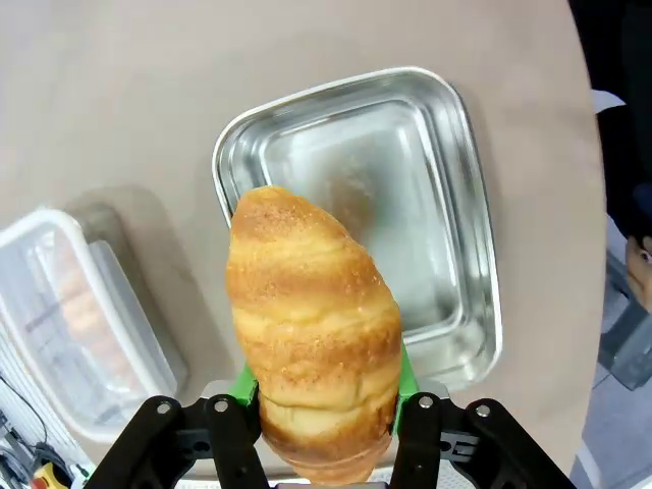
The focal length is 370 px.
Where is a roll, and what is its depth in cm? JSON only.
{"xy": [311, 317], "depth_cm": 9.9}
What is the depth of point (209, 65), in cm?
20.9
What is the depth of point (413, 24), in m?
0.193
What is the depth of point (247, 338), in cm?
10.3
